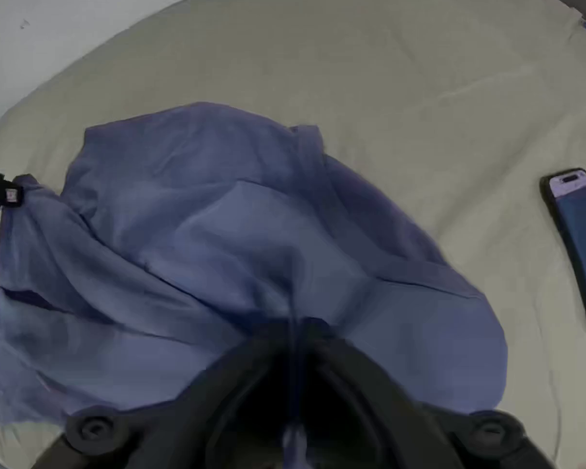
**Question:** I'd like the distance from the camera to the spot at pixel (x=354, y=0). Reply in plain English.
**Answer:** The camera is separated from the spot at pixel (x=354, y=0) by 34.0 cm.

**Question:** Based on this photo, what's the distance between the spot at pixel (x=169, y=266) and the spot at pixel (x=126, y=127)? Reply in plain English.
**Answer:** Going straight from the spot at pixel (x=169, y=266) to the spot at pixel (x=126, y=127) covers 21.3 cm.

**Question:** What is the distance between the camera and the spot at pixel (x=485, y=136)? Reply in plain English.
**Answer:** The camera sees the spot at pixel (x=485, y=136) at a depth of 19.8 cm.

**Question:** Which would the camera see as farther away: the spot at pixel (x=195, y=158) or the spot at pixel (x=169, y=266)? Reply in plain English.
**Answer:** Of the spot at pixel (x=195, y=158) and the spot at pixel (x=169, y=266), the one with the larger depth is the spot at pixel (x=195, y=158).

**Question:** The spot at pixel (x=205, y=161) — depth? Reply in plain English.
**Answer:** The distance from the camera to the spot at pixel (x=205, y=161) is 22.5 cm.

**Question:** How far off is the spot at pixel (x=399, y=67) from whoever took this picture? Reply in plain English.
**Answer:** The spot at pixel (x=399, y=67) is at a depth of 24.9 cm.

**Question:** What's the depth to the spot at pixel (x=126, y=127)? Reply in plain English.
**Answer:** The depth of the spot at pixel (x=126, y=127) is 28.3 cm.

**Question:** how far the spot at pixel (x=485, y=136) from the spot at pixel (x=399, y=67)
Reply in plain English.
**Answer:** A string stretched from the spot at pixel (x=485, y=136) to the spot at pixel (x=399, y=67) would measure 12.4 cm.

